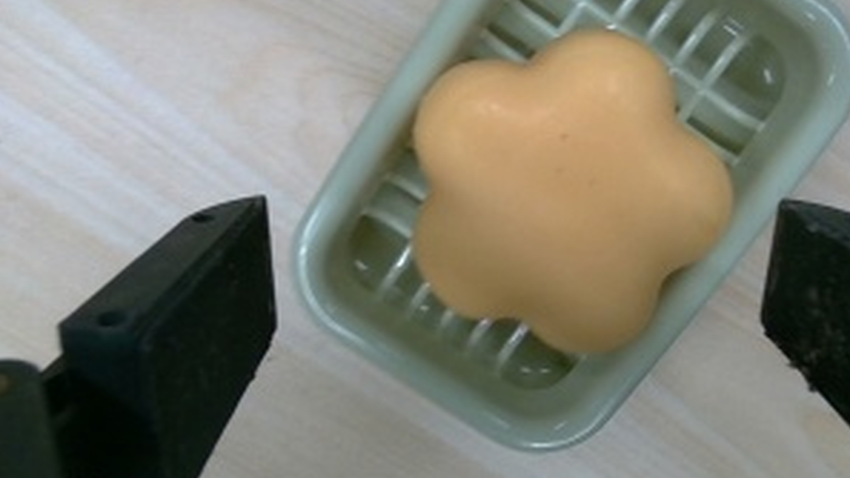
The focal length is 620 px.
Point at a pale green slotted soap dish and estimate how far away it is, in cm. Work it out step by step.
Position in the image: (791, 10)
Edge pixels: (416, 43), (726, 275)
Span in the image = √((726 - 416)² + (275 - 43)²) = 387 px
Actual span ≈ 8.6 cm
Depth = focal length × actual span / span in the image = 620 × 8.6 / 387 = 13.8 cm
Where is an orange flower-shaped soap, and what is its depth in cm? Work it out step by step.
Position in the image: (573, 184)
Edge pixels: (416, 240), (717, 157)
Span in the image = √((717 - 416)² + (240 - 157)²) = 312 px
Actual span ≈ 6.1 cm
Depth = focal length × actual span / span in the image = 620 × 6.1 / 312 = 12.1 cm
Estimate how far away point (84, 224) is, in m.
0.174
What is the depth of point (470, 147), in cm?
11.4
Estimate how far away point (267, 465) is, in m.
0.184
